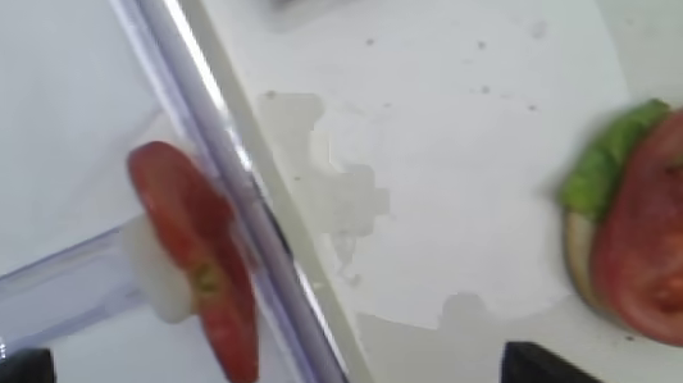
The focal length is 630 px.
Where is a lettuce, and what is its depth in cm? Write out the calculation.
Pixel: (590, 187)
Edge pixels: (576, 211), (644, 104)
Apparent size = sqrt((644 - 576)**2 + (211 - 104)**2) = 127 px
Real size ~ 5.0 cm
Distance from the camera = focal length * real size / apparent size = 630 * 5.0 / 127 = 24.8 cm
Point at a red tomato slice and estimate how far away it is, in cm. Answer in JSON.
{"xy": [638, 241], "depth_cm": 23.9}
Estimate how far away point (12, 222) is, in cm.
26.7
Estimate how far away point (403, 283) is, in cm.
27.0
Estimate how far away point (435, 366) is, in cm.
27.8
